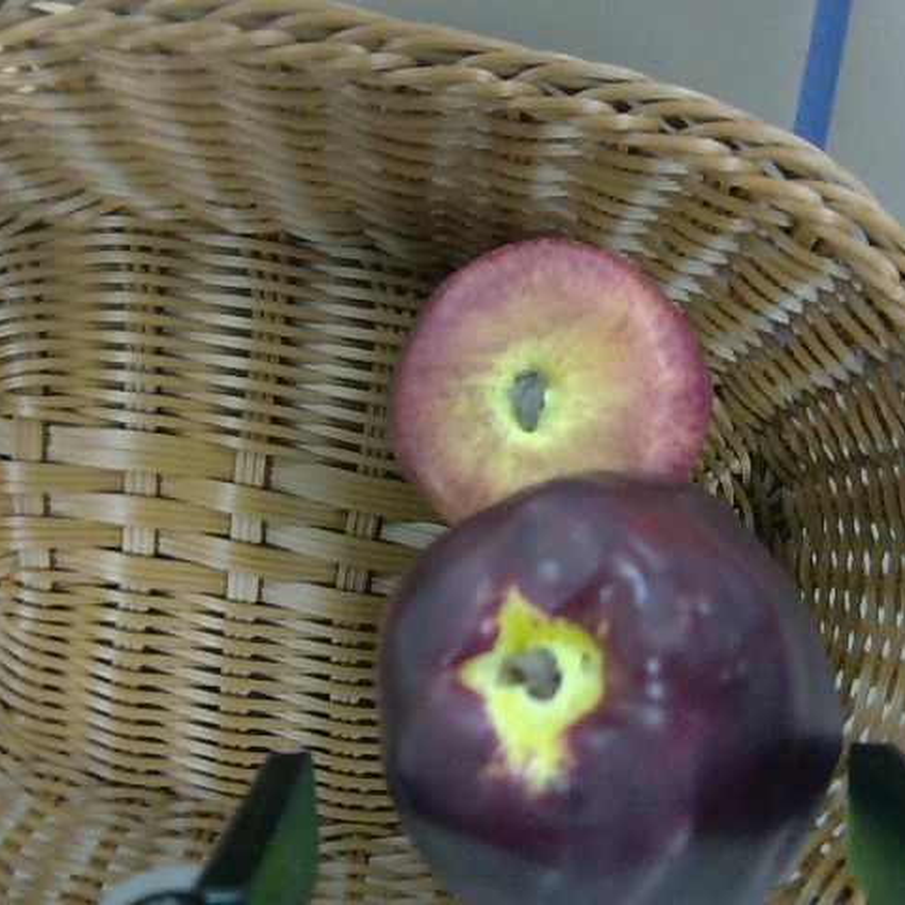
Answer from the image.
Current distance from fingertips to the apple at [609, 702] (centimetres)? About 2.4 centimetres straight-line.
